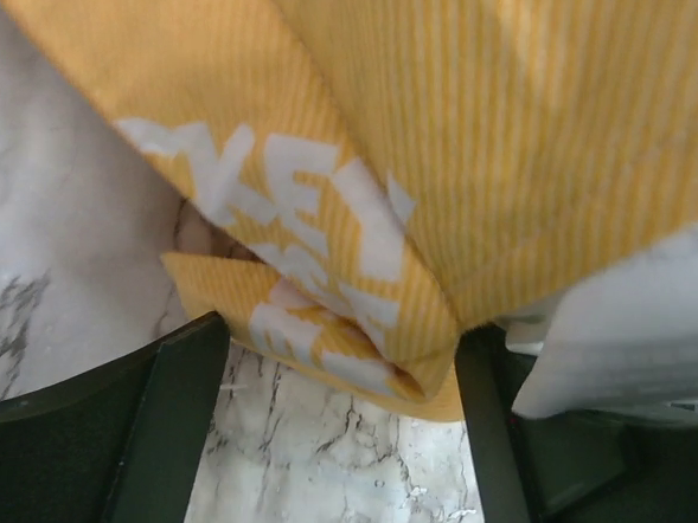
The pillow at [641, 317] and the spot at pixel [309, 510]: which one is nearer to the camera? Return JSON.
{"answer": "pillow at [641, 317]"}
Check whether the lettered pillowcase at [452, 116] lies at a greater depth than the spot at pixel [250, 502]. Return JSON.
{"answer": false}
What distance is there between the pillow at [641, 317] and the lettered pillowcase at [452, 116] (centimetres)? Return JSON.
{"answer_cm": 4.1}
Next, the distance between the spot at pixel [388, 440] and the spot at pixel [565, 161]. Measure in centimetres. Return JSON.
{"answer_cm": 19.8}
Depth reading at the spot at pixel [403, 438] (centimetres)? Return JSON.
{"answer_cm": 24.0}
Work out which of the spot at pixel [223, 357] and the spot at pixel [388, 440] is closer to the camera. Return JSON.
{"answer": "spot at pixel [223, 357]"}
